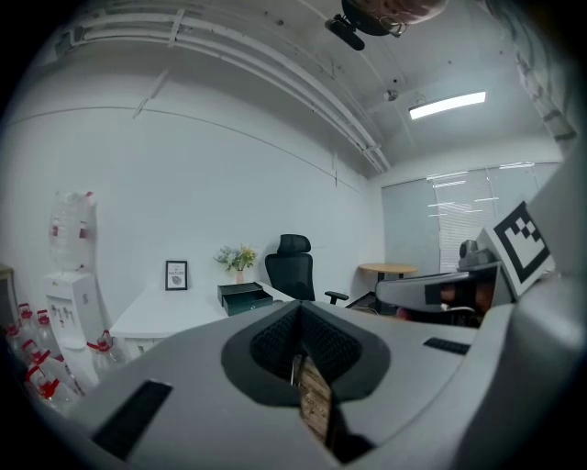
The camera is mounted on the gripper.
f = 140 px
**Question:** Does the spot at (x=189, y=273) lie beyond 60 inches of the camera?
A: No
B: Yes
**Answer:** A

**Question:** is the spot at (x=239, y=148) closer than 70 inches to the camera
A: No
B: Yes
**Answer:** B

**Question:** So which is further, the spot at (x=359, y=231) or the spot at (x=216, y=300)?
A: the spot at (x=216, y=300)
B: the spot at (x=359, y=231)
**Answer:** B

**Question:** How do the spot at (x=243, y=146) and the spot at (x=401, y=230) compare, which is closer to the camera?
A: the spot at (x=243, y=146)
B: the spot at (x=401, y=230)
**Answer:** A

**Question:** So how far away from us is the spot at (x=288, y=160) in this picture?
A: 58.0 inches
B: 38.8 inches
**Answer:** A

